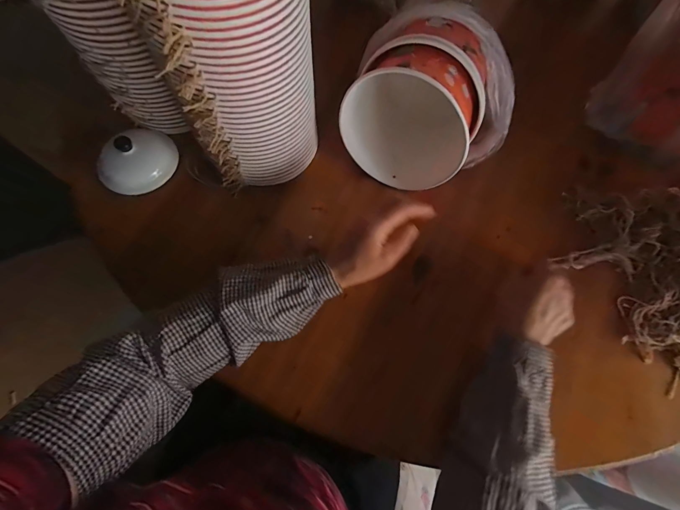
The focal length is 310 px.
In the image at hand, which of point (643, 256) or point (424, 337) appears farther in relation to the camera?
point (643, 256)

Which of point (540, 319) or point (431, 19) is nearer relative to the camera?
point (540, 319)

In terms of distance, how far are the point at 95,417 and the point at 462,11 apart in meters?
0.564

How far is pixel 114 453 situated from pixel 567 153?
2.184ft

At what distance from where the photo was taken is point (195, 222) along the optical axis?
0.437 metres

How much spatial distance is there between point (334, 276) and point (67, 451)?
0.831ft

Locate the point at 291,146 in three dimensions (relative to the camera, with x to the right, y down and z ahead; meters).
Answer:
(-0.067, -0.150, 0.435)

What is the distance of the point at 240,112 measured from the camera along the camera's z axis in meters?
0.349

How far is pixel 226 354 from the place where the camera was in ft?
1.110

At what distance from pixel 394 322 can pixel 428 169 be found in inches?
8.60

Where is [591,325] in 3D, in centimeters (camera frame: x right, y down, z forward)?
(32.5, 9.1, 40.6)

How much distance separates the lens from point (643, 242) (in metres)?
0.419

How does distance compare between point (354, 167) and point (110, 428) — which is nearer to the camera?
point (110, 428)

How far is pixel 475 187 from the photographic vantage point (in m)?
0.465

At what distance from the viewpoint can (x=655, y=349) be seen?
38.7 cm

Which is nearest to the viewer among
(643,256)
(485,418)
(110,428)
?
(110,428)

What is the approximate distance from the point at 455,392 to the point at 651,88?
0.491 m

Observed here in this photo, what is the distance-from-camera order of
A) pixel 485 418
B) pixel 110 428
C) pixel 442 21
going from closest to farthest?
pixel 110 428, pixel 485 418, pixel 442 21

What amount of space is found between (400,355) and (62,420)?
0.317m

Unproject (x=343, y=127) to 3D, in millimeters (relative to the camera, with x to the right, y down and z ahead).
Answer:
(5, -164, 404)

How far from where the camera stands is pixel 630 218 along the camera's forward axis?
42.2cm

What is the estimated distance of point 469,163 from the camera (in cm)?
46.4

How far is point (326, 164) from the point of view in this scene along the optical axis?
1.525 feet
